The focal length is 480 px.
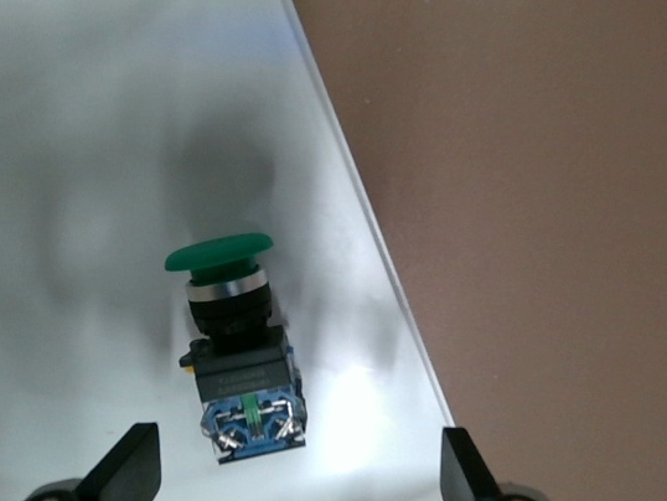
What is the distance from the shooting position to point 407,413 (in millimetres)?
259

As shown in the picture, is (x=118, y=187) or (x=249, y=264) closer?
(x=249, y=264)

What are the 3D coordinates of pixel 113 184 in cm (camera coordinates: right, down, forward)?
(-10.7, -3.2, 23.3)

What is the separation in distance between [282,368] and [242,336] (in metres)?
0.023

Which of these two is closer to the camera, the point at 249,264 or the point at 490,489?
the point at 490,489

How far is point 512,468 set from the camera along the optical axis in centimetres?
28.5

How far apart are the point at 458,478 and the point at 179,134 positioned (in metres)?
0.193

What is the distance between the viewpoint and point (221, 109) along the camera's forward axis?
235 millimetres

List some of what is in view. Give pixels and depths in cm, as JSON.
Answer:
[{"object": "green-capped button", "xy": [231, 344], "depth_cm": 20.7}]

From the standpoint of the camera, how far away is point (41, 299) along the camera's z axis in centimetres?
23.5

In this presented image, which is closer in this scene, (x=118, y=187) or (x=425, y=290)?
(x=118, y=187)

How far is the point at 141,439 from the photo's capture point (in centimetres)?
13.5

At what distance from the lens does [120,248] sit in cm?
23.6

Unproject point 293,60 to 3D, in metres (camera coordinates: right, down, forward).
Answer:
(-0.020, -0.093, 0.238)

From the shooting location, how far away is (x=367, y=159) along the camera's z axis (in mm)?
265

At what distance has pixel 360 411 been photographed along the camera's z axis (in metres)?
0.255

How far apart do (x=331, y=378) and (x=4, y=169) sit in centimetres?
19.1

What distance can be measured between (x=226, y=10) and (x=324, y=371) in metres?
0.185
